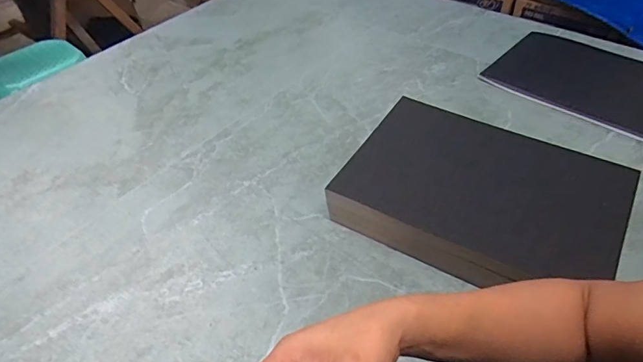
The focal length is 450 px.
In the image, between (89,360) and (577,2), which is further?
(577,2)

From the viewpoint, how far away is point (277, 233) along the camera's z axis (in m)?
0.69

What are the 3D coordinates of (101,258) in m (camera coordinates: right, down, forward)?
(-0.330, 0.116, 0.688)

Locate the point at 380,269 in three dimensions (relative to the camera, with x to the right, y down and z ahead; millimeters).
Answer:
(85, 125, 638)

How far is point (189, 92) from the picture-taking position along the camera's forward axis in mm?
996

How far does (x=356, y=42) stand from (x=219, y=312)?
725 mm

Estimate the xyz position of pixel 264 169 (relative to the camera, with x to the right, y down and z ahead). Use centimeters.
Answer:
(-10.1, -2.1, 80.3)

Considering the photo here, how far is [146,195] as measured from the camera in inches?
30.71

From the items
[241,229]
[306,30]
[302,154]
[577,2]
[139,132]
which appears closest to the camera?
[241,229]

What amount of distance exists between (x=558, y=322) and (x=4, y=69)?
2050 mm

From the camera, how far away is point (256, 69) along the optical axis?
1034 mm

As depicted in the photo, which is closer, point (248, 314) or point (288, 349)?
point (288, 349)

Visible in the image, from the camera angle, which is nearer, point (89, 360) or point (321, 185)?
point (89, 360)

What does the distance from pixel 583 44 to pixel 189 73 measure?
936 mm

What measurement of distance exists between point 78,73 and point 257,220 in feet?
2.35

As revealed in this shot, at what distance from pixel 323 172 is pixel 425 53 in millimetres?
451

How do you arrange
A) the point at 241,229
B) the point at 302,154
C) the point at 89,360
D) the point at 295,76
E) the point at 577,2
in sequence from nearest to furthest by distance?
the point at 89,360
the point at 241,229
the point at 302,154
the point at 295,76
the point at 577,2

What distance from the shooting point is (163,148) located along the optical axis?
0.87m

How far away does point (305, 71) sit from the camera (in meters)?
1.02

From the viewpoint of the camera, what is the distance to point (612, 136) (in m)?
0.82

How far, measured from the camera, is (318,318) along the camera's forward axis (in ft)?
1.94

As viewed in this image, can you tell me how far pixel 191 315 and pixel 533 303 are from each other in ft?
1.42

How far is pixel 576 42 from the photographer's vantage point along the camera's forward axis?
3.470ft
